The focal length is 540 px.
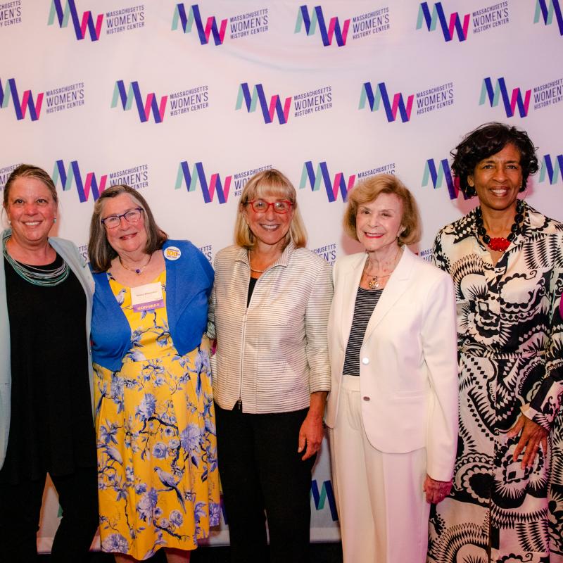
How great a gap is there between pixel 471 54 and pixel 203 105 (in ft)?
4.95

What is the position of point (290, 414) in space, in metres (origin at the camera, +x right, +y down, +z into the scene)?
(0.04, 0.53, 2.17)

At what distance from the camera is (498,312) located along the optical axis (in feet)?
6.84

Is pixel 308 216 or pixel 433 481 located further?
pixel 308 216

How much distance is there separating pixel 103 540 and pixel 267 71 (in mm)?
2485

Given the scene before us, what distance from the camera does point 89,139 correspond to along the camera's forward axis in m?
3.09

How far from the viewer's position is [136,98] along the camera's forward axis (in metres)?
3.05

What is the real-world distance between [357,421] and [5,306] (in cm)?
141

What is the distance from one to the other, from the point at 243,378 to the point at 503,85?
2186 millimetres

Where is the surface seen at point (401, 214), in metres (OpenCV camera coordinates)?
(0.46, -0.26, 2.07)

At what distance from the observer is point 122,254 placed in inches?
92.0

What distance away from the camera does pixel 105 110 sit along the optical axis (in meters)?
3.06

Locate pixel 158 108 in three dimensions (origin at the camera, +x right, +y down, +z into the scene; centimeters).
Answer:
(-69, -98, 306)

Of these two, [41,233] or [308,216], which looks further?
[308,216]

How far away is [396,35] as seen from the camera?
2990 mm

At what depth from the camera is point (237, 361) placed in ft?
7.18

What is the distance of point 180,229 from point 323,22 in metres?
1.40

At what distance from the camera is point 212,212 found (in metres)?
3.14

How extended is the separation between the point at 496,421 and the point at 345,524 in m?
0.72

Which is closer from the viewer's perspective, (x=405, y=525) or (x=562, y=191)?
(x=405, y=525)

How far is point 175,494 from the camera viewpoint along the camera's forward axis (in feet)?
7.48
